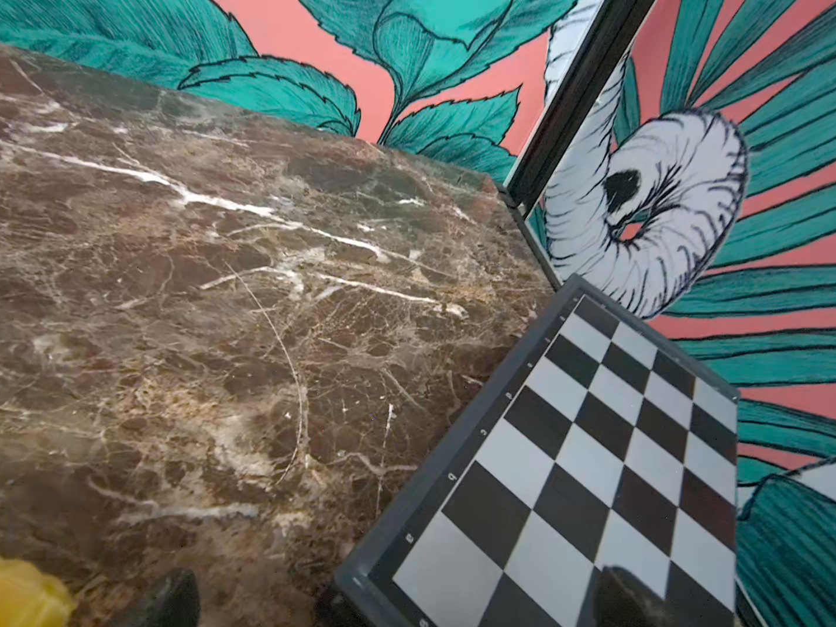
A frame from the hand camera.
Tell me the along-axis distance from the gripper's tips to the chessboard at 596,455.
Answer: 0.080 metres.
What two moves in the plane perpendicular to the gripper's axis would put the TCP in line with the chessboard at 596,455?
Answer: Right 0.091 metres and down 0.028 metres.
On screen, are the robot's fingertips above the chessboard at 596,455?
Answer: No.
